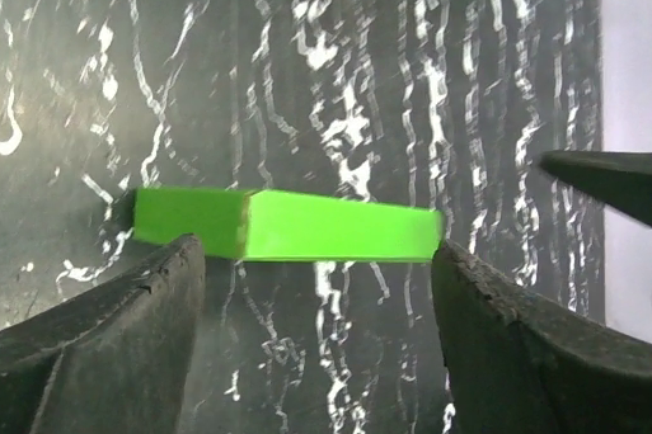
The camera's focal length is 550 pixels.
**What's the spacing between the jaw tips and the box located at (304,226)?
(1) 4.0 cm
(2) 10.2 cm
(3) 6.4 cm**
3

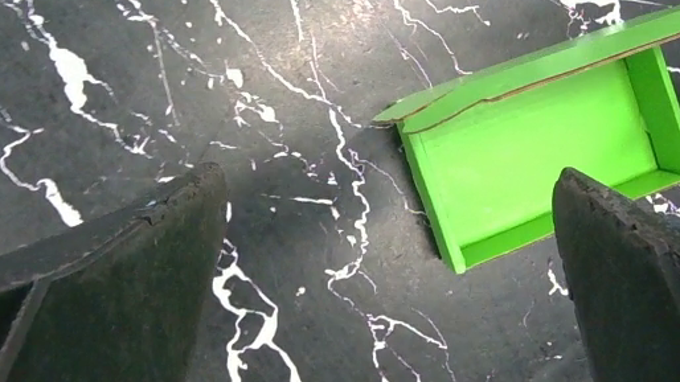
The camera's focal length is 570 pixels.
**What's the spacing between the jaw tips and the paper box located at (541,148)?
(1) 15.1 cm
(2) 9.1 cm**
1

